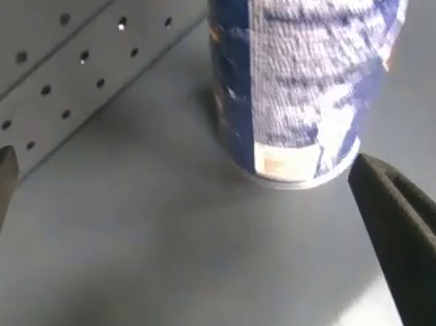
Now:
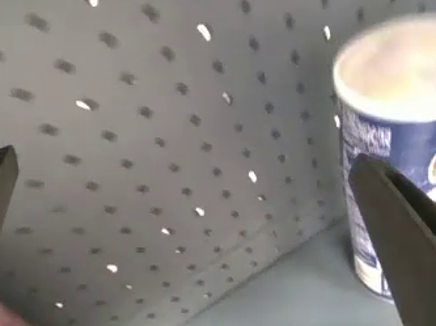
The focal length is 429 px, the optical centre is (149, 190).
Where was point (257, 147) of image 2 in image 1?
out of view
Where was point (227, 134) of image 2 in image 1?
out of view
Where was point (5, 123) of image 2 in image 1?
out of view
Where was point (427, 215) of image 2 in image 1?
on the gripper
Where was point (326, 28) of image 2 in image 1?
out of view
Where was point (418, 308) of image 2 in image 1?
on the gripper
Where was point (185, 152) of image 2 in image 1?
out of view
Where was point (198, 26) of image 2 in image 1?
out of view
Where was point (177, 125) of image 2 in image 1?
out of view
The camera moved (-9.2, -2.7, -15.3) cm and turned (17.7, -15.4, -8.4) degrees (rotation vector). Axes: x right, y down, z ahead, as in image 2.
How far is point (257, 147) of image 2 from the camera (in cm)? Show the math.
In image 1: out of view, so can't triangulate
Estimated depth ≈ 29.3 cm
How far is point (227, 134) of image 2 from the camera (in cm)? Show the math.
In image 1: out of view, so can't triangulate
Estimated depth ≈ 27.6 cm
